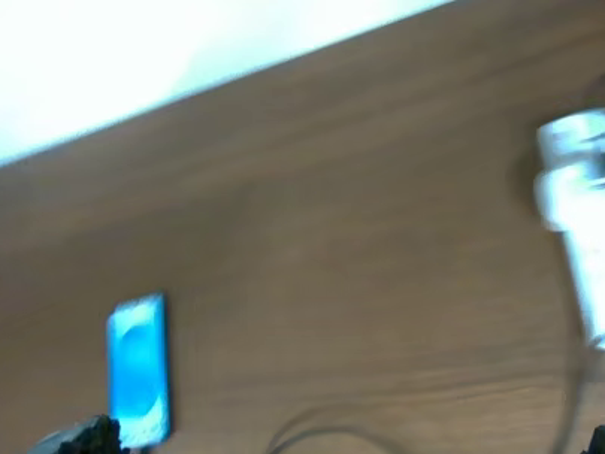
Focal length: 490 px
Prompt: What size is the phone at (138, 318) along its longest edge?
1: 8 centimetres
2: 16 centimetres
Response: 2

Prompt: depth of the phone at (138, 318)
1: 56 centimetres
2: 93 centimetres
Response: 1

